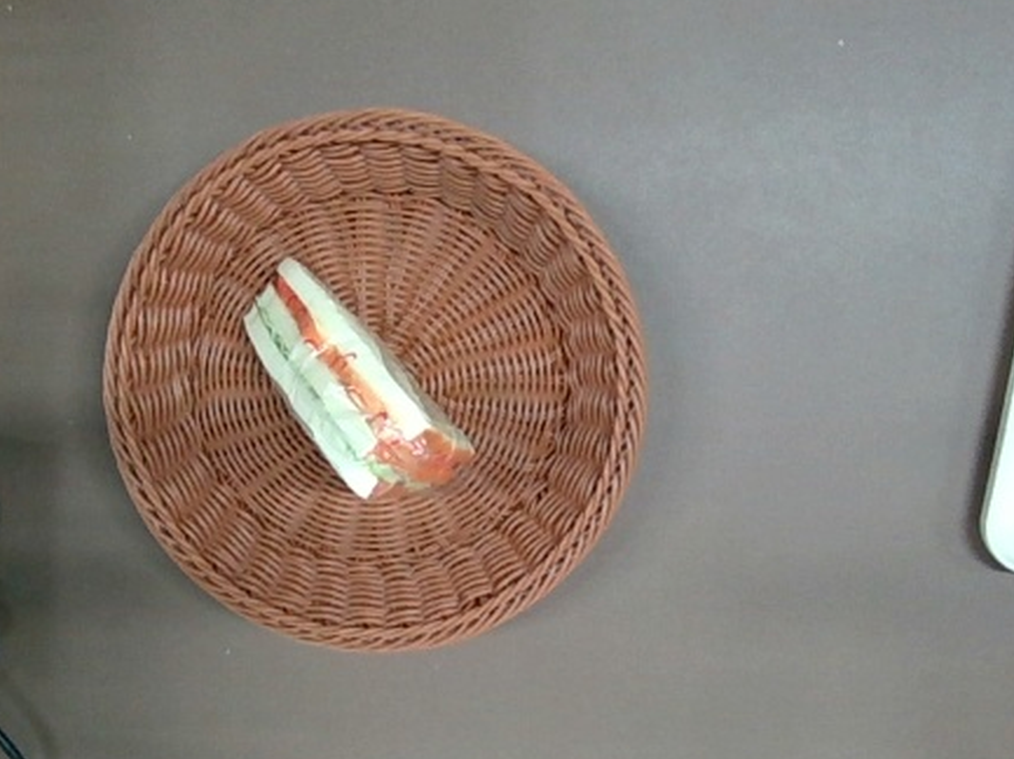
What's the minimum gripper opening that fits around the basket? roughly 29.4 centimeters
